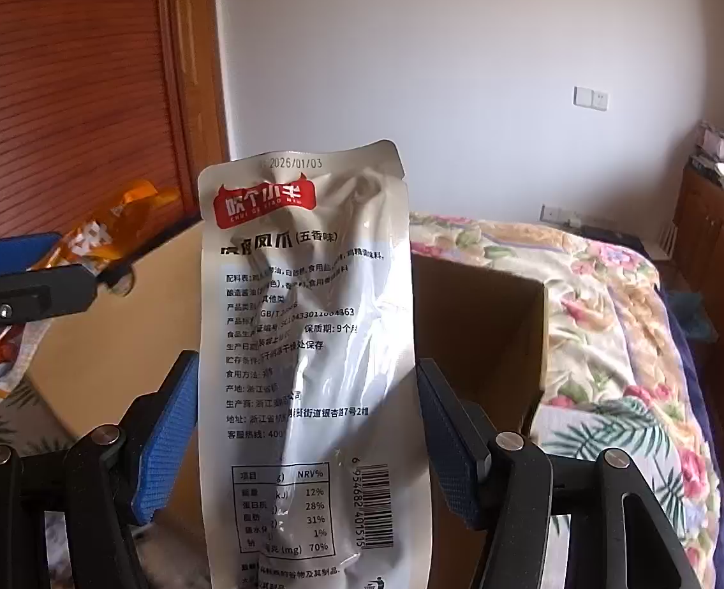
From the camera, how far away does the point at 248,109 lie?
195.0cm

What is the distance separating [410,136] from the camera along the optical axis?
1.797 meters

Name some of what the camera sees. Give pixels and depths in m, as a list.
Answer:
- silvery snack pouch (311, 344): 0.103 m
- floral bed (605, 293): 0.897 m

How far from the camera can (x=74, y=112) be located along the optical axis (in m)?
0.684

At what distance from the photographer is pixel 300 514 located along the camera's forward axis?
8.9cm

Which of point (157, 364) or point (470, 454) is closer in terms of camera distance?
point (470, 454)

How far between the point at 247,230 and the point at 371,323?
2.11 inches

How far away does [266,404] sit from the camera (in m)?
0.102

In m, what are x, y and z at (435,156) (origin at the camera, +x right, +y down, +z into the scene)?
(0.372, -0.660, 1.820)

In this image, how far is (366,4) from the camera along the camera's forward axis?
147.1 cm

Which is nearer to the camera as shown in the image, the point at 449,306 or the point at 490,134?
the point at 449,306

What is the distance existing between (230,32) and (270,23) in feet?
0.863

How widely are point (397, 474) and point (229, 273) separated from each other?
8.0 centimetres

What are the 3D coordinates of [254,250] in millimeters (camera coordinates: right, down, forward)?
(-35, -14, 125)

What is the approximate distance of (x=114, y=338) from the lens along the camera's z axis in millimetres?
266

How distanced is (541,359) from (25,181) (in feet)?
3.183

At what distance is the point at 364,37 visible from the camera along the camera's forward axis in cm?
157.3
